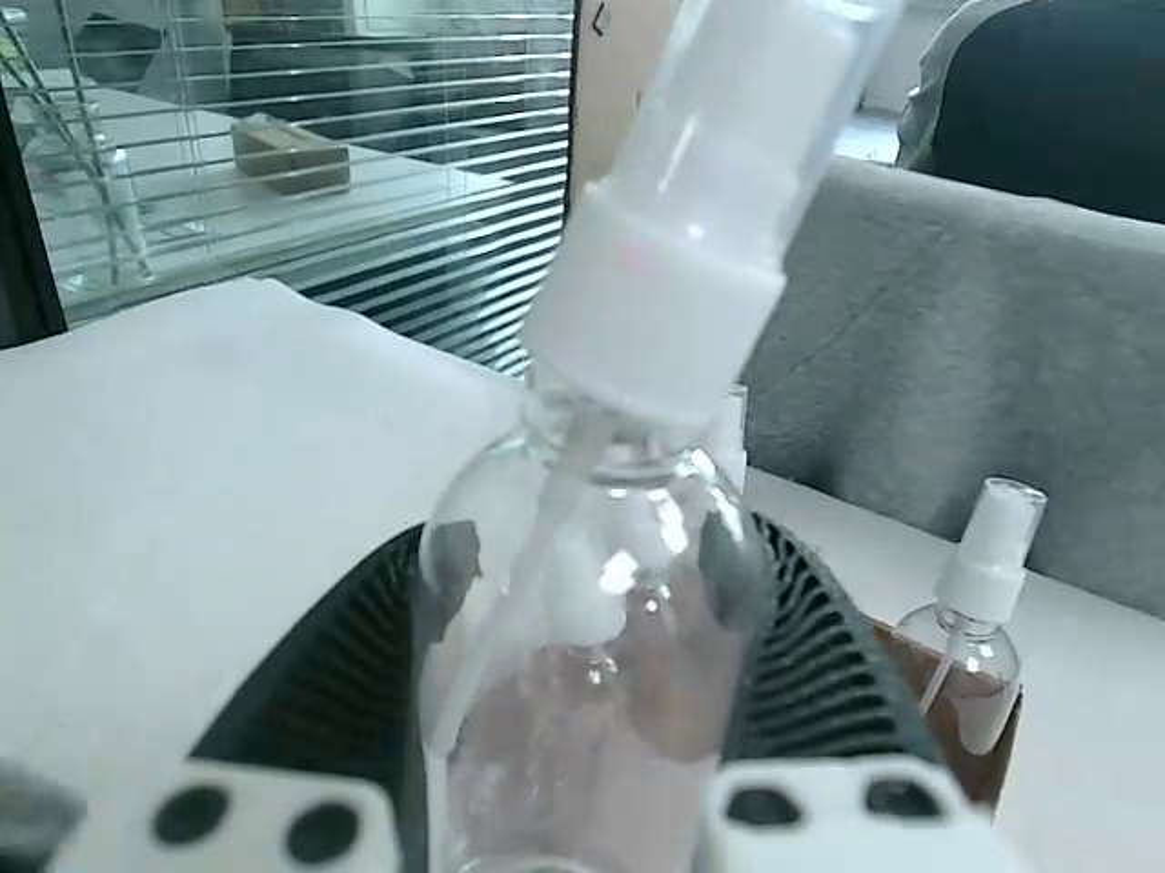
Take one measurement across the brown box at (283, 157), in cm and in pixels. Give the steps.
Physical size ≈ 14.2 cm
Edge pixels: (234, 137), (348, 184)
Size in pixels = sqrt((348 - 234)^2 + (184 - 137)^2) = 123 px
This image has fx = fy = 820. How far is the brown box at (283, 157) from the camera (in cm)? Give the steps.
Distance = focal length * physical size / size in pixels = 820 * 14.2 / 123 = 94.7 cm
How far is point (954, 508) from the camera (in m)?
0.484
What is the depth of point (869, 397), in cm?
49.4
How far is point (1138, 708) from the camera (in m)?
0.388
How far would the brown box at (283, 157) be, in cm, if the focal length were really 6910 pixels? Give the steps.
Distance = focal length * physical size / size in pixels = 6910 * 14.2 / 123 = 797.7 cm
